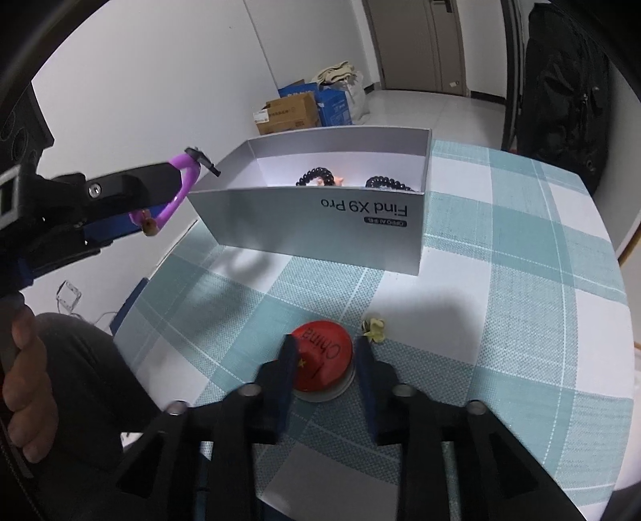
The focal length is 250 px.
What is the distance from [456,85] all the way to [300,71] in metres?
1.49

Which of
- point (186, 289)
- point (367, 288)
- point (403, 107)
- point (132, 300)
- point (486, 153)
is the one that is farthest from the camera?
point (403, 107)

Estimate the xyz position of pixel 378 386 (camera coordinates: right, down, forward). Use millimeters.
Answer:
(18, 38, 81)

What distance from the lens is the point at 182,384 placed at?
0.14 metres

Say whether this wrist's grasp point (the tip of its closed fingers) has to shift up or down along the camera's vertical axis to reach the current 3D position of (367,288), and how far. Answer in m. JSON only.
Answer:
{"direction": "up", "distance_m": 0.030}

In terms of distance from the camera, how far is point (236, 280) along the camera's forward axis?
0.19 m

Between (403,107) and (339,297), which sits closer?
(339,297)

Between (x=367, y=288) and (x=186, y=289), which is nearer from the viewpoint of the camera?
(x=367, y=288)

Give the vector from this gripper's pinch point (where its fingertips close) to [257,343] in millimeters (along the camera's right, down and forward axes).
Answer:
(-46, 5, 20)

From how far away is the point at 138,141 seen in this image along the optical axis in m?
0.59

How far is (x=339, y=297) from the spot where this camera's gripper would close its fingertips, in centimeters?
3.7

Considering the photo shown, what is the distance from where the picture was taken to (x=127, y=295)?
0.74 m

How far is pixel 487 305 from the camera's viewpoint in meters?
0.13

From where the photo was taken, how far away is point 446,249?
0.16 m

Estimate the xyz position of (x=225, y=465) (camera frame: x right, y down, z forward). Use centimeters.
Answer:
(-2.5, 4.6, 4.3)

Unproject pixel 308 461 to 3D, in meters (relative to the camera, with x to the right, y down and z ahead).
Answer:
(-0.010, 0.092, 0.099)

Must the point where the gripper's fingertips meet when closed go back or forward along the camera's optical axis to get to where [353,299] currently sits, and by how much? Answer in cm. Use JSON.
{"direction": "forward", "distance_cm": 2.4}

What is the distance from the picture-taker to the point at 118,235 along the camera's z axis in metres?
0.11

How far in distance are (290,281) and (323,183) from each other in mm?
91

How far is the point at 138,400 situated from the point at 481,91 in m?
2.68

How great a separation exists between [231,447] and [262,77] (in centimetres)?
141.2

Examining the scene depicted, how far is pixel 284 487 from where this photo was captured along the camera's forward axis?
0.299 feet

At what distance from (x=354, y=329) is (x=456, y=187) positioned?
0.17 m

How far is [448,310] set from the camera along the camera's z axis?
133 millimetres

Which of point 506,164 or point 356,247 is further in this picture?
point 506,164

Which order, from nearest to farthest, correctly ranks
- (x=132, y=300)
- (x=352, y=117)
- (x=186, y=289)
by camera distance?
1. (x=186, y=289)
2. (x=132, y=300)
3. (x=352, y=117)

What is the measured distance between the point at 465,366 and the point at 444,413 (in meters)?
0.06
